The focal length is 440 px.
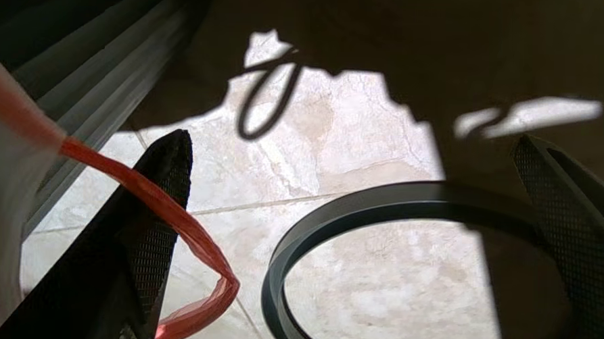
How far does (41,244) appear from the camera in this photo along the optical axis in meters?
0.390

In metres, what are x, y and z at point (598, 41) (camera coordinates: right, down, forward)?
(0.148, -0.064, 0.207)

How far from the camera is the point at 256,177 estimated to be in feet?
0.993

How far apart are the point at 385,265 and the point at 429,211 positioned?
74mm

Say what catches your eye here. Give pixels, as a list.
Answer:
- orange-pink handle strip [159, 203]
- grey hoop [294, 244]

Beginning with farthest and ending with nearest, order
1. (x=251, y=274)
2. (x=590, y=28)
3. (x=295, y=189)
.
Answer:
(x=251, y=274)
(x=295, y=189)
(x=590, y=28)

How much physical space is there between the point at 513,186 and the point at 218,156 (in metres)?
0.194

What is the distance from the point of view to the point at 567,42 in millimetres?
211

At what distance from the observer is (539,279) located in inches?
12.12

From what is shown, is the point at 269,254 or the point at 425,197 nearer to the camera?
the point at 425,197

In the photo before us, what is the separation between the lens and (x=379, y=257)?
32.4 cm

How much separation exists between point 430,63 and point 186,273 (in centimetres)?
27.0

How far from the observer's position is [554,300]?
1.041 feet

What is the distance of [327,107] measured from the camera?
0.260 meters

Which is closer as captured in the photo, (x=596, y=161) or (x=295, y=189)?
(x=596, y=161)

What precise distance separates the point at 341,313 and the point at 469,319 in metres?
0.106

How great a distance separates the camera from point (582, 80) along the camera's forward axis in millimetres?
220

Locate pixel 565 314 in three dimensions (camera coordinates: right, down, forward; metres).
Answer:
(0.204, 0.113, 0.326)
